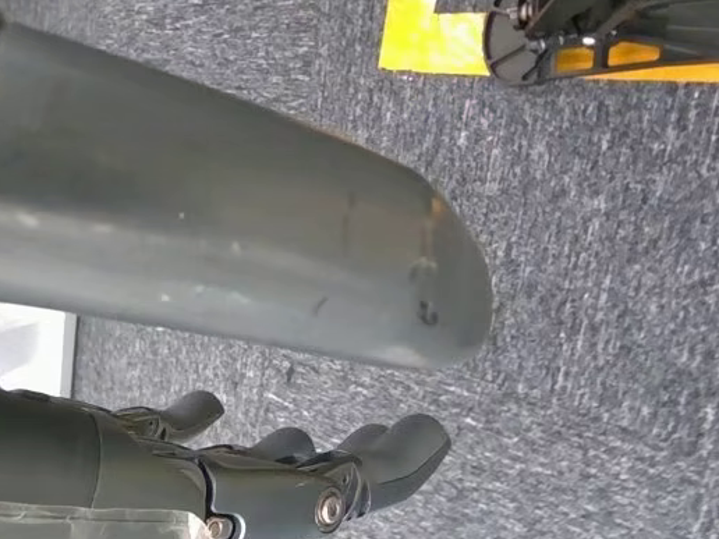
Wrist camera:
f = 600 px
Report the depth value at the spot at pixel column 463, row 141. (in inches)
Close to 26.1 inches.

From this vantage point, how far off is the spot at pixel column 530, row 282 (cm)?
Close to 62.9 centimeters.

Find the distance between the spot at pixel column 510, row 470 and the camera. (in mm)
The depth is 647 millimeters.

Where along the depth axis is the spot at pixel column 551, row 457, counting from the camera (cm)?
The spot at pixel column 551, row 457 sits about 62.4 centimeters away.

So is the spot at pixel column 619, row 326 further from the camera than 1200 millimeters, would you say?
no

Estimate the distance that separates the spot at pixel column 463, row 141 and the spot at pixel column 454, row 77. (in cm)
Approximately 7.0 centimeters.

